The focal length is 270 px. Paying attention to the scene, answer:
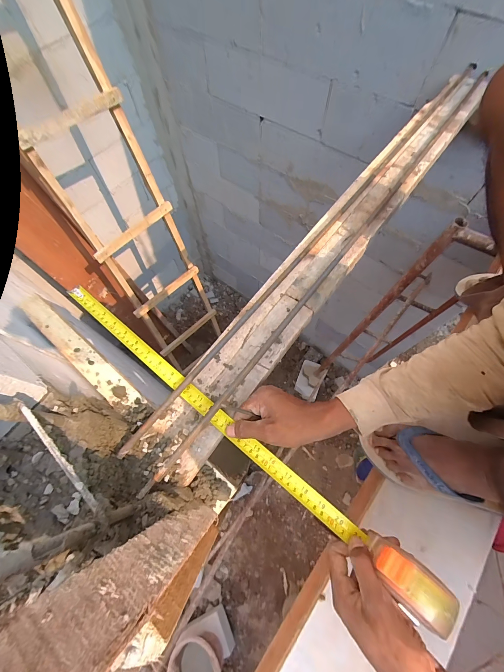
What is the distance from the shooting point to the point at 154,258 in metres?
2.049

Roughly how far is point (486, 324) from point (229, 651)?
6.841 ft

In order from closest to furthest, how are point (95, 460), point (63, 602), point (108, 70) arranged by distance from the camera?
point (63, 602) < point (95, 460) < point (108, 70)

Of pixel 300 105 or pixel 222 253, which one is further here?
pixel 222 253

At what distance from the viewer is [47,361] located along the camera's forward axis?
40.1 cm

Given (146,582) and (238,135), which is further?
(238,135)

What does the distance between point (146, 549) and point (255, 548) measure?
2138 millimetres

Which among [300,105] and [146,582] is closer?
[146,582]

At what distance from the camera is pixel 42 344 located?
0.442 meters

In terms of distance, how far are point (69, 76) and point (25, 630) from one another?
174.1 centimetres

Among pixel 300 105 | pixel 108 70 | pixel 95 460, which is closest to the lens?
pixel 95 460

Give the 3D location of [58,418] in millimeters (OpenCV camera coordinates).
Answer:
(-214, 91, 298)

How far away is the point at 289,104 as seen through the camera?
1021mm

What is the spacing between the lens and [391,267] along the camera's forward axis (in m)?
1.248

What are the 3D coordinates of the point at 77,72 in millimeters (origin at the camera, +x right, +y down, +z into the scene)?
(-730, -1101, 1129)

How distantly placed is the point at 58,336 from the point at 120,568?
43.0cm

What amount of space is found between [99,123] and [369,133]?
122.5cm

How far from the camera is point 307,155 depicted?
1.111 m

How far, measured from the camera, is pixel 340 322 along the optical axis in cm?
172.7

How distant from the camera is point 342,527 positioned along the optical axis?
0.319 m

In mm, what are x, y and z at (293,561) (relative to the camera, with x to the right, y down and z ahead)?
(283, 1552, 1859)

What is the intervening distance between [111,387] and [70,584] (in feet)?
1.130

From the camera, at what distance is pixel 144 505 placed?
0.876 feet
